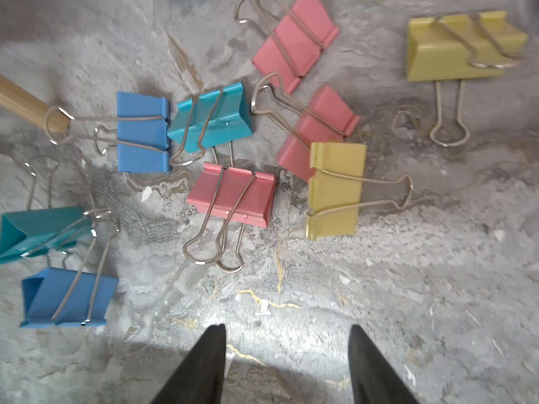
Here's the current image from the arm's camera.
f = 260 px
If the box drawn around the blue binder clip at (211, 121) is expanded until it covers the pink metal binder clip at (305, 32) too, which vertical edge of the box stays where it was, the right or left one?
left

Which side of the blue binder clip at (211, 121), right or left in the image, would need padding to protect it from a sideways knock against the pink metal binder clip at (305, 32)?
right

